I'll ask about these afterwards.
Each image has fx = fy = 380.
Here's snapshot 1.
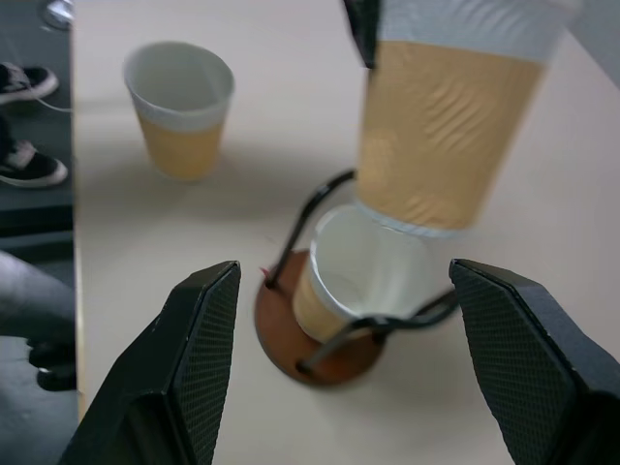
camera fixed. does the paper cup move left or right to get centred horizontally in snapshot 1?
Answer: right
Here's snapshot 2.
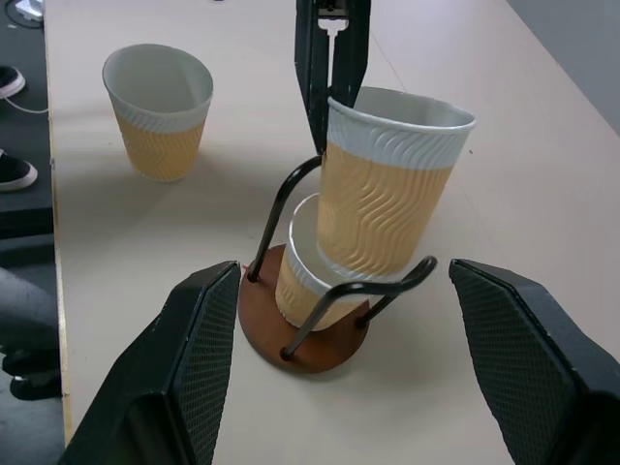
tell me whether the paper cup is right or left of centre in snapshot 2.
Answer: left
